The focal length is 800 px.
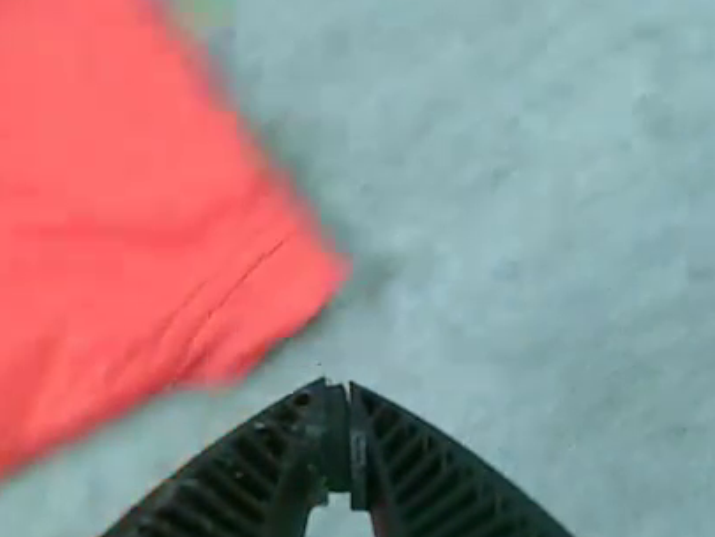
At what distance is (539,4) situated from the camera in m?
0.251

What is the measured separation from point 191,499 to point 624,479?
9.24 inches

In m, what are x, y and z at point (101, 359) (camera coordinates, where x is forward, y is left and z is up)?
(0.247, 0.077, -0.028)

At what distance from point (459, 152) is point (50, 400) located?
0.483ft

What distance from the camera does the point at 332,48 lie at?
24.1 cm

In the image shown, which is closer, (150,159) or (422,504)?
(422,504)

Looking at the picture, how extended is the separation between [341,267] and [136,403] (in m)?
0.077

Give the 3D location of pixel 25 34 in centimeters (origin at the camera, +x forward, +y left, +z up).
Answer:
(22.4, 8.9, 6.3)

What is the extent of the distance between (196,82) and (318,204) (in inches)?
1.97

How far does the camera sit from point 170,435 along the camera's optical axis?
0.843 feet

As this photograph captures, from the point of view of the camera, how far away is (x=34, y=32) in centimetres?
22.4

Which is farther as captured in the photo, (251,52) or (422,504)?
(251,52)

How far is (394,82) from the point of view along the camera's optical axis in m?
0.247

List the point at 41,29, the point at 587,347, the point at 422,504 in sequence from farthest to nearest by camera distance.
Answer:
the point at 587,347, the point at 41,29, the point at 422,504

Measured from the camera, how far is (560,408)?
0.934ft

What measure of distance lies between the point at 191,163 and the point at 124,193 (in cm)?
2.1

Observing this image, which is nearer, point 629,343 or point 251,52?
point 251,52

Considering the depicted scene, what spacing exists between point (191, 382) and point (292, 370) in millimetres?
32

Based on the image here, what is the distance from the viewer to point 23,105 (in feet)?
0.746

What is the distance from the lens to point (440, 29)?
0.246m

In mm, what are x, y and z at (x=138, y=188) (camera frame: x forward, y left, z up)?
(238, 63, 23)

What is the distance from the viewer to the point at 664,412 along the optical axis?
29.4 centimetres

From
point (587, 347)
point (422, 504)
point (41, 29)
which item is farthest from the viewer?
point (587, 347)
